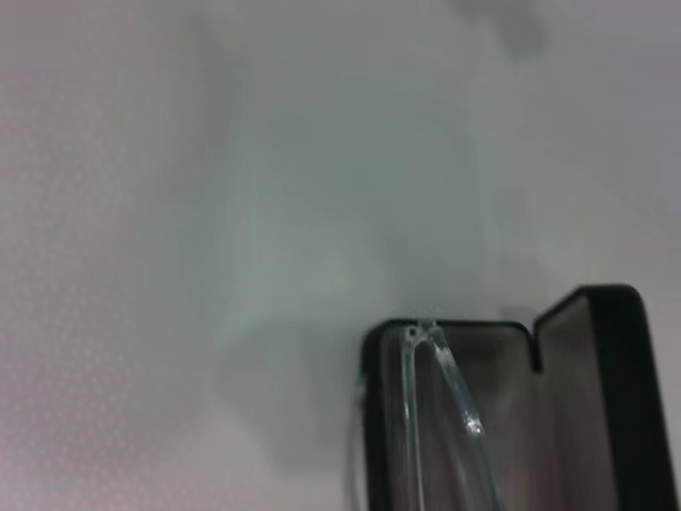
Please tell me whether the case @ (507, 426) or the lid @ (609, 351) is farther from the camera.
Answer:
The case.
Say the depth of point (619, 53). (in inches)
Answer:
Approx. 12.5 in.
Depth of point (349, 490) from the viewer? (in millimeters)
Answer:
Approx. 208 mm.
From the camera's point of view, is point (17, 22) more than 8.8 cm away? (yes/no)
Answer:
Yes.
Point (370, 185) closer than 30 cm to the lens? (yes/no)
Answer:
Yes.
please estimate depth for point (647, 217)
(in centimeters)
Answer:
Approx. 29.5 cm.
